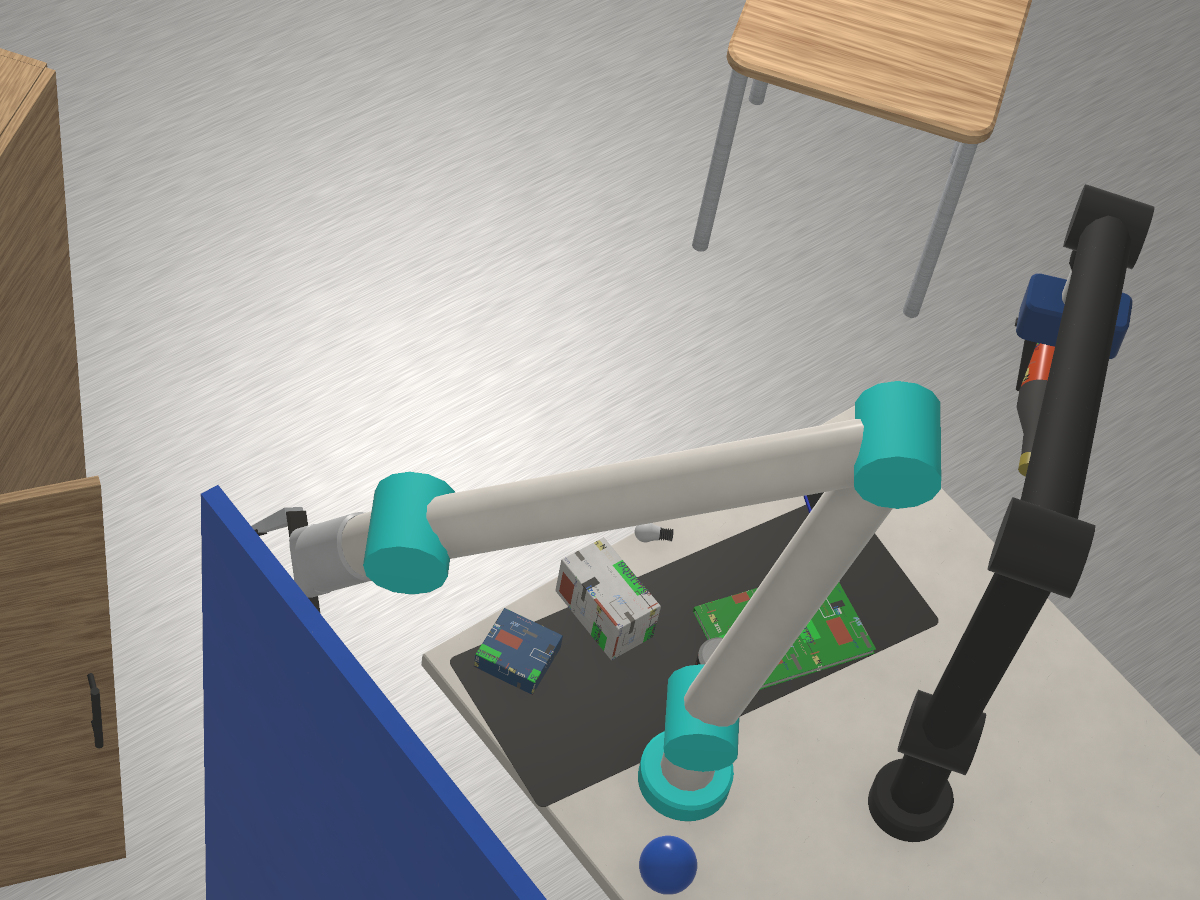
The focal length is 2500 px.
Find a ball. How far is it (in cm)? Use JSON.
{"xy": [668, 865], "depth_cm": 282.2}
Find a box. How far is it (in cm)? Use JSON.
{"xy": [518, 651], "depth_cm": 300.3}
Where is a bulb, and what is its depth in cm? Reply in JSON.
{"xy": [653, 533], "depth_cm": 314.0}
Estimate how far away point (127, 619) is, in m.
3.748
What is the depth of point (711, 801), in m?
2.908
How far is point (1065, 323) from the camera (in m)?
2.623
